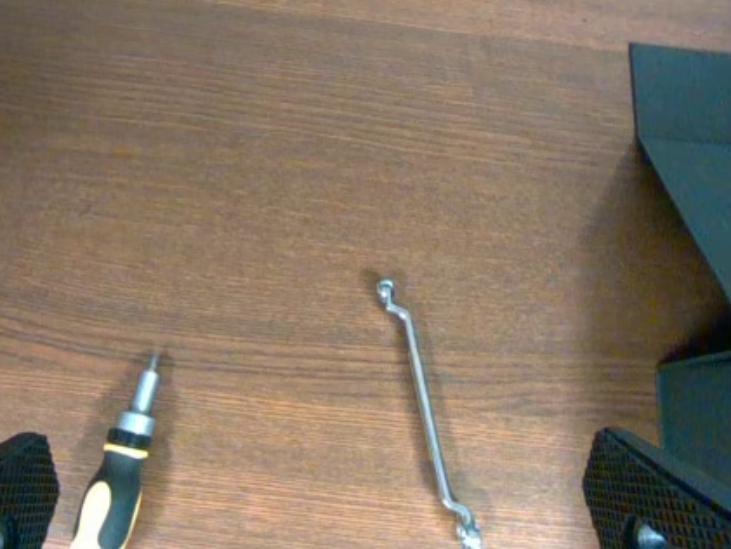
The surface at <358, 119> appears at a camera distance of 15.7 in.
As for the surface at <174, 482> and the surface at <438, 13>, the farther away is the surface at <438, 13>.
Taking depth into account, the surface at <358, 119> and the surface at <174, 482> are 10.4 in apart.
The depth of the surface at <705, 461> is 12.8 in.
From the lens, the surface at <464, 372> is about 14.2 in away.
